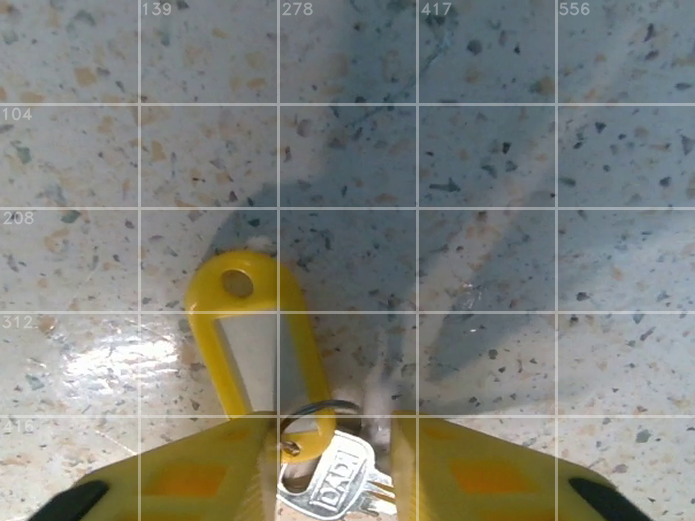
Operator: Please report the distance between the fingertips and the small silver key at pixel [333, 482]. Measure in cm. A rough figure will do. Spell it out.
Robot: Two centimetres.
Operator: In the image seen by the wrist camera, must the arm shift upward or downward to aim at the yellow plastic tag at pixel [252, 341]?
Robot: Up.
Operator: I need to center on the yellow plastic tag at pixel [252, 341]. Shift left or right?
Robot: Left.
